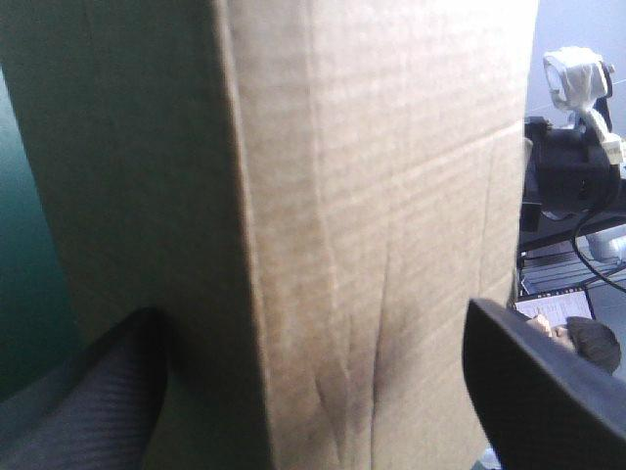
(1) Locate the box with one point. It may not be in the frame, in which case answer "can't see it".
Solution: (372, 196)
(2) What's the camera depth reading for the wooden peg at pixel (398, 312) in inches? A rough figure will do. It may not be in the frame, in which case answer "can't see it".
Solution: can't see it
